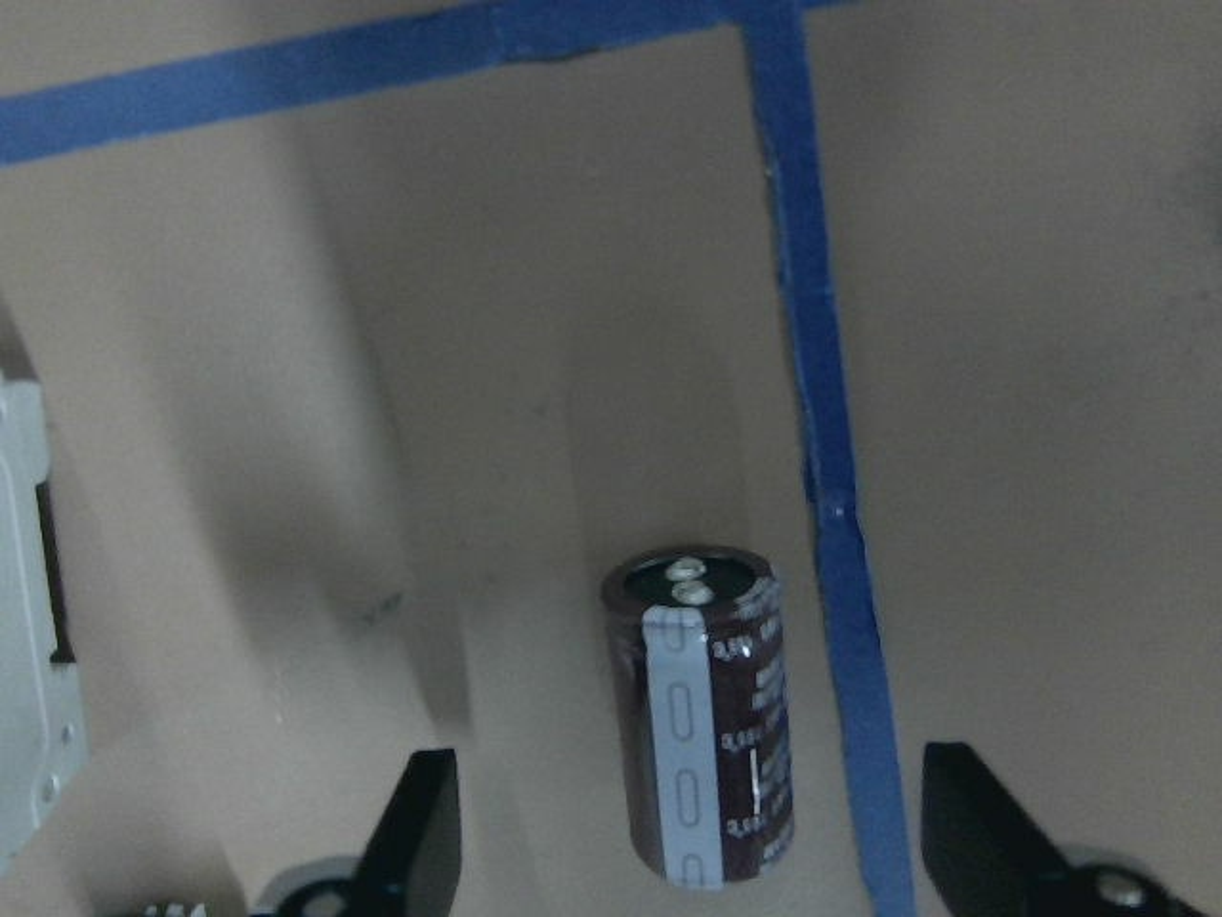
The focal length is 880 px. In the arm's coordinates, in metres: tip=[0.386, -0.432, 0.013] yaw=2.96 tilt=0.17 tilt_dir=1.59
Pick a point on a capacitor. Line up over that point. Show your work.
Capacitor: at (694, 612)
Going straight down, the gripper lands at: (684, 778)
Error right in the image ≈ 0.000 m
Error up in the image ≈ 0.040 m
Image right, in the arm's axes = (cos(yaw), sin(yaw)) = (cos(2.96), sin(2.96)) = (-0.984, 0.181)
Image up, in the arm's axes = (-sin(yaw), cos(yaw)) = (-0.181, -0.984)
Move = error right × image right + error up × image up = 0.000 × (-0.984, 0.181) + 0.040 × (-0.181, -0.984) = (-0.007, -0.039) m
Target = tip + move = (0.386, -0.432) + (-0.007, -0.039) = (0.379, -0.471) m
Distance to move = √((-0.007)² + (-0.039)²) = 0.040 m
Lined up before the move (within 0.02 m)? 0.040 ≥ 0.02, so no
